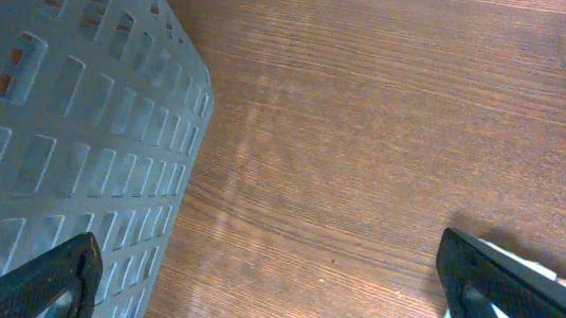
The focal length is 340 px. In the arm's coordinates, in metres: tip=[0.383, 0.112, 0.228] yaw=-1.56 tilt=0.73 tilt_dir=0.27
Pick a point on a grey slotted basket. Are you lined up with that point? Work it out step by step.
Grey slotted basket: pixel (72, 90)
Spot straight below the gripper: (327, 226)
Offset right in the picture ≈ -0.100 m
Offset up in the picture ≈ 0.064 m
Picture right, in the arm's axes = (cos(yaw), sin(yaw)) = (cos(-1.56), sin(-1.56)) = (0.011, -1.000)
Picture up, in the arm's axes = (-sin(yaw), cos(yaw)) = (1.000, 0.011)
Move = offset right * picture right + offset up * picture up = -0.100 * (0.011, -1.000) + 0.064 * (1.000, 0.011) = (0.063, 0.101) m
Target = tip + move = (0.383, 0.112) + (0.063, 0.101) = (0.446, 0.213) m
Distance to move = sqrt(0.063^2 + 0.101^2) = 0.119 m
Lined up (within 0.02 m)? 0.119 >= 0.02, so no
